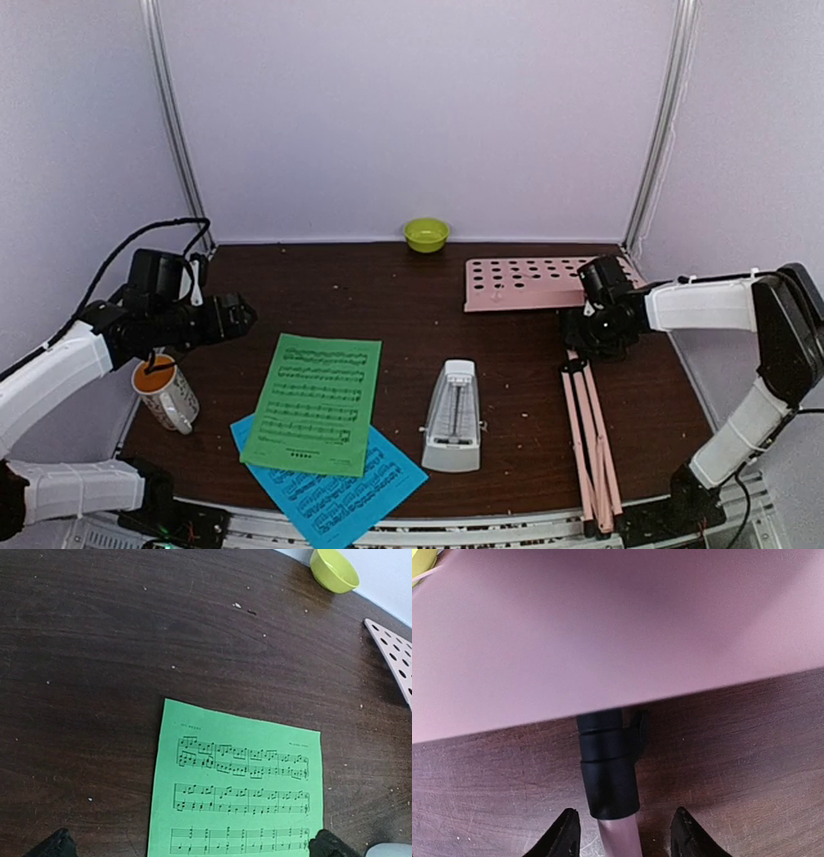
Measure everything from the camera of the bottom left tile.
the green sheet at pixel [241, 821] forward separation from fingertips along the approach axis (centimeters)	13.1
side offset from the fingertips to the green sheet at pixel [241, 821] (centimeters; positive means right)	4.9
